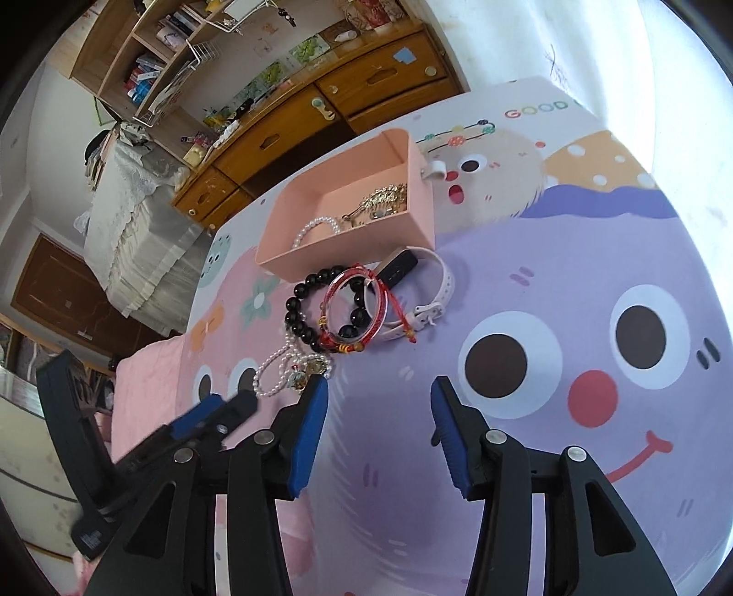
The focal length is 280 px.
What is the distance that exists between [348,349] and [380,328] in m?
0.028

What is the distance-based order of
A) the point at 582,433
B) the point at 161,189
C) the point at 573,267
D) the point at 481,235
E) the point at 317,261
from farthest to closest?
the point at 161,189, the point at 317,261, the point at 481,235, the point at 573,267, the point at 582,433

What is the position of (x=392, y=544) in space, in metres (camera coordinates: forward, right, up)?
(0.147, 0.010, -0.158)

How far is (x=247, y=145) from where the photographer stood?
75.0 centimetres

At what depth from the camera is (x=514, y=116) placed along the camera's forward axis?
0.761 ft

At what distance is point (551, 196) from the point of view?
18.2cm

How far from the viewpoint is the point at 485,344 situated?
0.173 metres

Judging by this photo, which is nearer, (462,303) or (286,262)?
(462,303)

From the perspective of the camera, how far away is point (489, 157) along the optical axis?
0.227m

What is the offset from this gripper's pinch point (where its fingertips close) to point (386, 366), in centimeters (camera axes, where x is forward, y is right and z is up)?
(7.5, 0.4, -0.1)

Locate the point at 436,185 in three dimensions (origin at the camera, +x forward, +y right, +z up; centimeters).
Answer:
(24.6, 5.5, 12.5)

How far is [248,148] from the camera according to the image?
76.4cm

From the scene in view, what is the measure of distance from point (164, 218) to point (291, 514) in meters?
1.389

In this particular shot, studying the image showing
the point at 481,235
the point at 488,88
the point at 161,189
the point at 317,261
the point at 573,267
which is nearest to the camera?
the point at 573,267

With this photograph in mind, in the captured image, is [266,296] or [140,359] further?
[140,359]

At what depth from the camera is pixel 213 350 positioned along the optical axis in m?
0.346

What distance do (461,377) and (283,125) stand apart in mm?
900

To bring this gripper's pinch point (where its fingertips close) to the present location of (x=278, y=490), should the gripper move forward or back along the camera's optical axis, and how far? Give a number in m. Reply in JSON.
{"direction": "back", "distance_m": 0.068}

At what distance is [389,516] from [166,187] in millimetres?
1515

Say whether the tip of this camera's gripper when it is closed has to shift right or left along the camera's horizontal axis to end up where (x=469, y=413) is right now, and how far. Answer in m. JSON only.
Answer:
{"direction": "right", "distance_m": 0.030}

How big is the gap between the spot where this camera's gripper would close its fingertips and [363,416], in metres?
0.079

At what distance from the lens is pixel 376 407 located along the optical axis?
195mm

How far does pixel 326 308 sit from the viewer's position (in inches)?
8.90

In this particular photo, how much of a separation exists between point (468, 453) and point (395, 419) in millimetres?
119

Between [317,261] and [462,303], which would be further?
[317,261]

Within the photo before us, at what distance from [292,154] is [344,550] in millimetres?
1042

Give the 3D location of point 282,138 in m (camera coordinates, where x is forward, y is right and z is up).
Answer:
(0.746, -0.313, 0.575)
